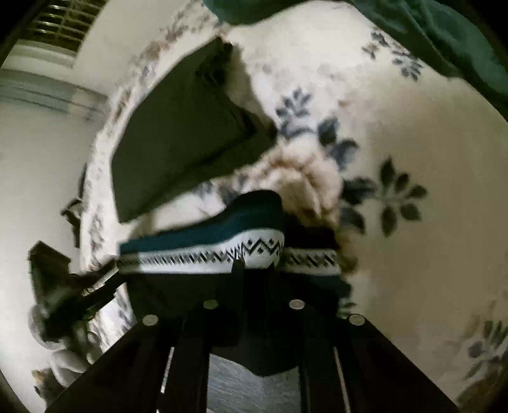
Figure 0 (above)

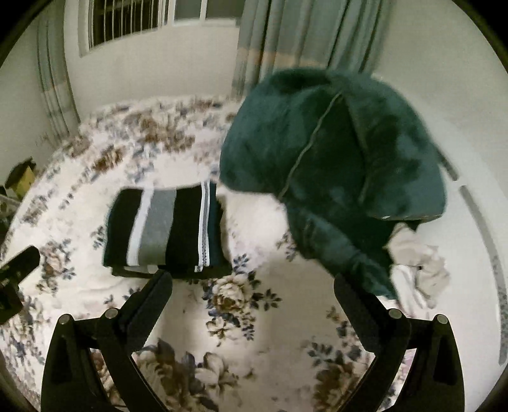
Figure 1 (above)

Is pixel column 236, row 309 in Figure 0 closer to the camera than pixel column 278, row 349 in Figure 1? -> Yes.
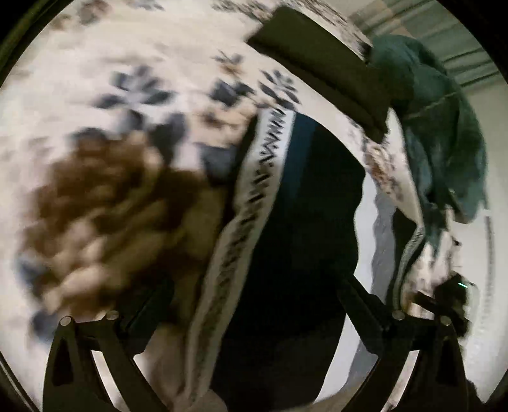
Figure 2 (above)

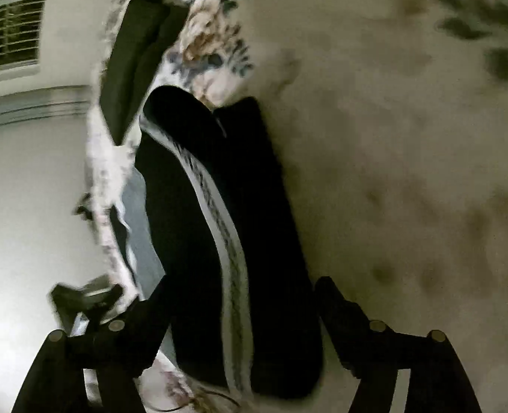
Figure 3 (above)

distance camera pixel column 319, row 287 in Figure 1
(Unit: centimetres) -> Approx. 37 cm.
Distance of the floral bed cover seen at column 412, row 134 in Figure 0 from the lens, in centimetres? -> Approx. 11 cm.
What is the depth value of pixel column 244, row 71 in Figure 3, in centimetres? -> Approx. 16 cm.
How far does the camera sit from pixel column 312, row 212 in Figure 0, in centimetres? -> Approx. 15 cm.
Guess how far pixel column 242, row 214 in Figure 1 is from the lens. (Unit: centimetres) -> Approx. 44 cm.
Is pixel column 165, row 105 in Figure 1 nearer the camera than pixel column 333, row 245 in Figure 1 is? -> No.
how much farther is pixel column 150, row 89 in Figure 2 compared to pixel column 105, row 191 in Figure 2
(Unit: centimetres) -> Approx. 3 cm.
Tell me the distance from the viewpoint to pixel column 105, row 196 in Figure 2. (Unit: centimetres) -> Approx. 11 cm.
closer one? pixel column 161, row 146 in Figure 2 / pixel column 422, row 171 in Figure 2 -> Pixel column 161, row 146 in Figure 2.
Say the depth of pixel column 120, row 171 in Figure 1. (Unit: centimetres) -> Approx. 47 cm.
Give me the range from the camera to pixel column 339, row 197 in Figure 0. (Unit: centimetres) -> Approx. 14 cm.
